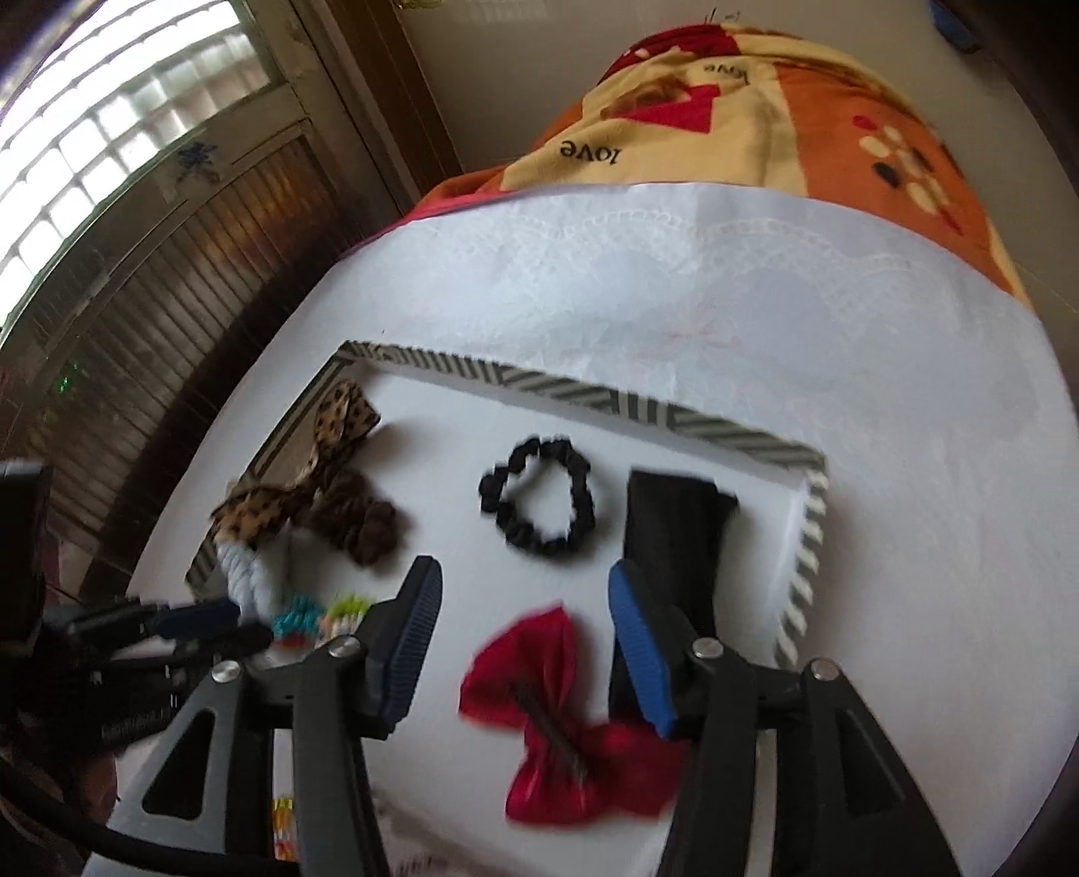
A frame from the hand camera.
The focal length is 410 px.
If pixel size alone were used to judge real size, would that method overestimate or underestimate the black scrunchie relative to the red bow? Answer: underestimate
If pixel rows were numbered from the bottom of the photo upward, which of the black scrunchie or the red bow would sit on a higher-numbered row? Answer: the black scrunchie
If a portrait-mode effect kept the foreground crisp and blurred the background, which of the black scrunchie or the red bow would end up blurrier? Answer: the black scrunchie
